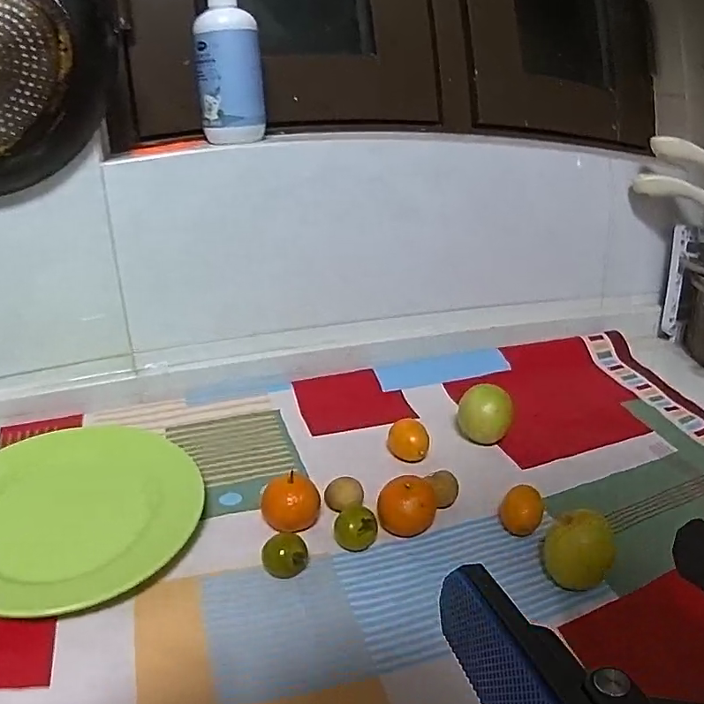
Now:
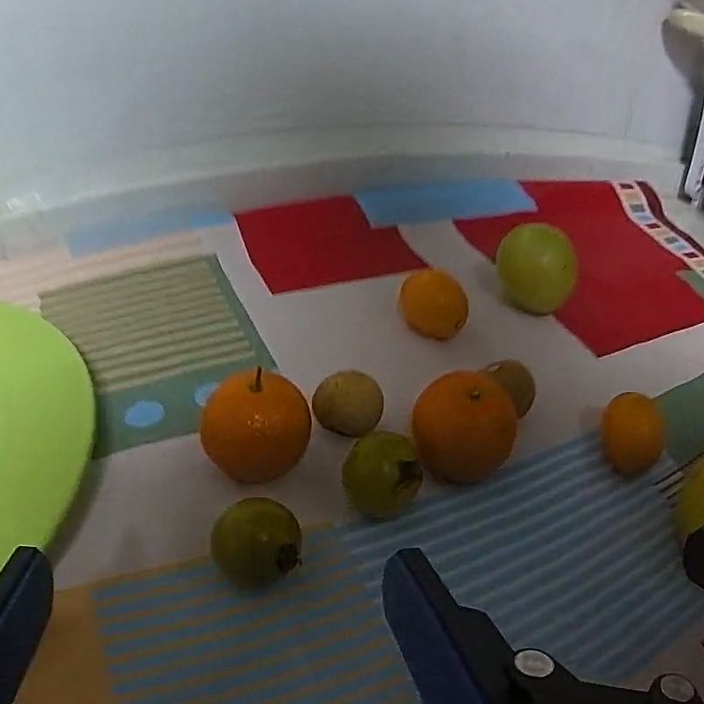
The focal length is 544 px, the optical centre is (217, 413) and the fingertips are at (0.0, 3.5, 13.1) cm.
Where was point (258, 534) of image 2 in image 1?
[281, 551]
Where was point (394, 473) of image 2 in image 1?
[358, 525]
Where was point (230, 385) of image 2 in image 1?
[277, 480]
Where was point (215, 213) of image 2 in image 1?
[280, 381]
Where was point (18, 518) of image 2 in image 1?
[159, 543]
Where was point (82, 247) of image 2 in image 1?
[194, 400]
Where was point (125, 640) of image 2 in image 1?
[213, 600]
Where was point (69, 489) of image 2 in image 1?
[189, 528]
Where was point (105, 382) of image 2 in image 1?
[209, 481]
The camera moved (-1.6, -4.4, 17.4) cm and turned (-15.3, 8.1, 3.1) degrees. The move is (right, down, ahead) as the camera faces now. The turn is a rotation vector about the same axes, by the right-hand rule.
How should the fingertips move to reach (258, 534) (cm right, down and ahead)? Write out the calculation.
Match in image 1: (281, 551)
Lens distortion: small
Without the rotation = (281, 551) rotated by (15.3, -8.1, -3.1) degrees = (206, 401)
Shift in y = 401 - 534 = -133 px
Pixels from centre = 401 - 413 = -12 px
Depth = (focal length * move down - pixels from centre * move ahead) / shift = (544 * (-4.4) - (-12) * 17.4) / (-133) = (-2393.6 - (-208.8)) / (-133) = -2184.8 / (-133) = 16.4 cm
Right of the camera = (x - centre x) * depth / focal length = (258 - 217) * 16.4 / 544 = 1.2 cm
Down from the camera = (y - centre y) * depth / focal length = (534 - 413) * 16.4 / 544 = 3.6 cm
From the fingertips = (right, down, depth) - fingertips = (1.2, 3.6, 16.4) - (0.0, 3.5, 13.1) = (1.2, 0.1, 3.3) cm
If I closed now, would that point be between the fingertips? no
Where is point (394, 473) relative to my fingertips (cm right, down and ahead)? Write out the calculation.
Match in image 1: (358, 525)
Lens distortion: small
Without the rotation = (358, 525) rotated by (15.3, -8.1, -3.1) degrees = (278, 372)
Shift in x = 278 - 394 = -116 px
Pixels from centre = 278 - 217 = 61 px
Depth = (focal length * move right - pixels from centre * move ahead) / shift = (544 * (-1.6) - 61 * 17.4) / (-116) = (-870.4 - 1061.4) / (-116) = -1931.8 / (-116) = 16.7 cm
Right of the camera ≈ 5.6 cm
Down from the camera ≈ 1.9 cm
From the fingertips = (right, down, depth) - fingertips = (5.6, 1.9, 16.7) - (0.0, 3.5, 13.1) = (5.6, -1.6, 3.6) cm
If I closed now, would that point be between the fingertips? no
